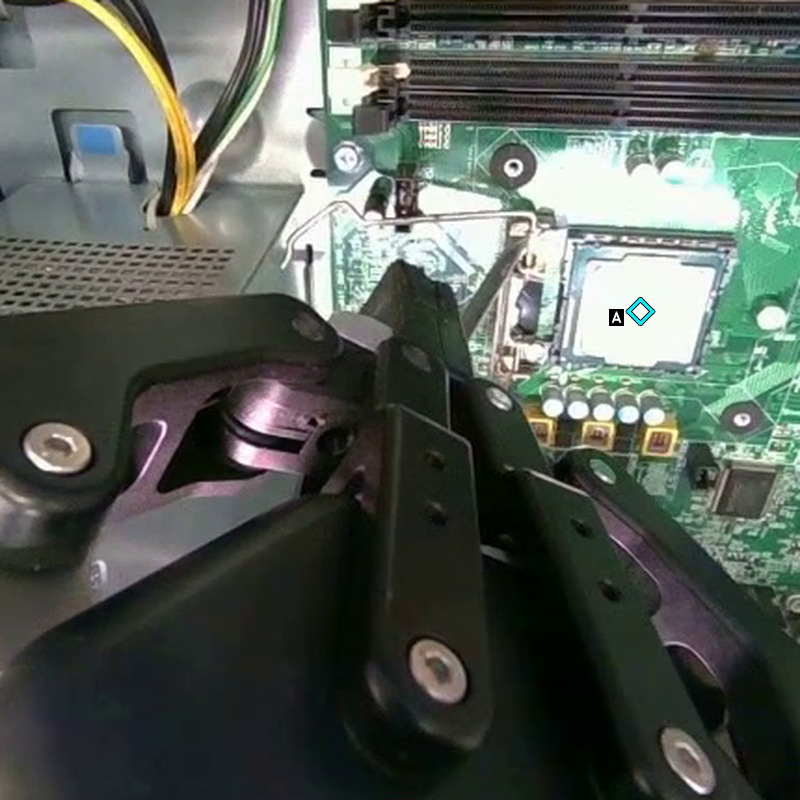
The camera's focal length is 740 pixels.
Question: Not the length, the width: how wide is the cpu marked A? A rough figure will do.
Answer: 4cm

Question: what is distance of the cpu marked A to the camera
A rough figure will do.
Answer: 20cm

